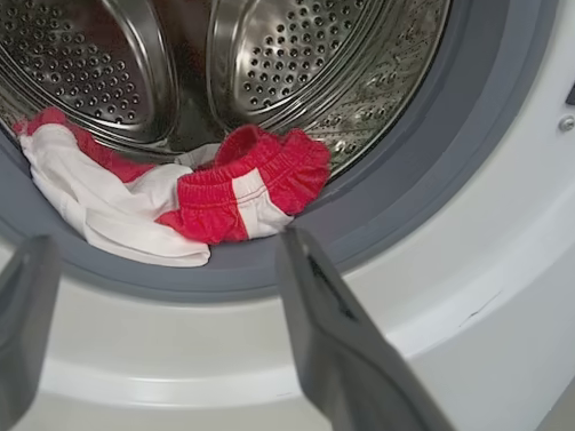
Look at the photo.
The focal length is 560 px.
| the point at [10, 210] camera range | 11.2 inches. |
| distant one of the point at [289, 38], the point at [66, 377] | The point at [289, 38]. |
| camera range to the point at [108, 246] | 12.8 inches. |
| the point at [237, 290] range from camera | 14.0 inches. |
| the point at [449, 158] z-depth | 12.7 inches. |
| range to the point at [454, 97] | 12.5 inches. |
